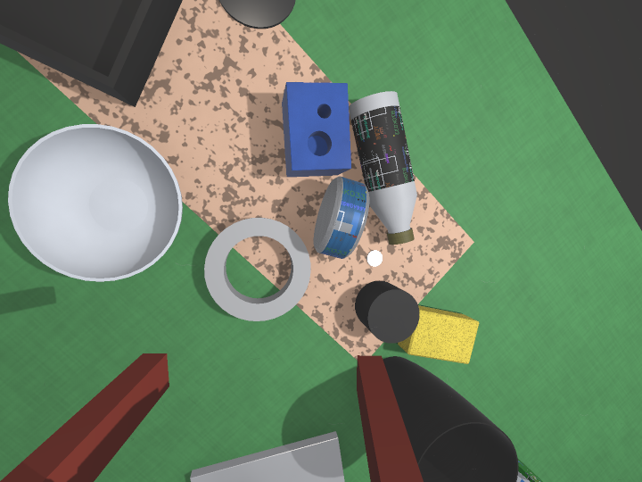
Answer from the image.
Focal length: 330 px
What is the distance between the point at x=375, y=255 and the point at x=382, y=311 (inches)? 3.0 in.
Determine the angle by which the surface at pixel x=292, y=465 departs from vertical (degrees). 90 degrees.
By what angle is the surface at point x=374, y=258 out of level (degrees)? 0 degrees.
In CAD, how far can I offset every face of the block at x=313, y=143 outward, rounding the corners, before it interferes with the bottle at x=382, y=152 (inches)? 0.4 in.
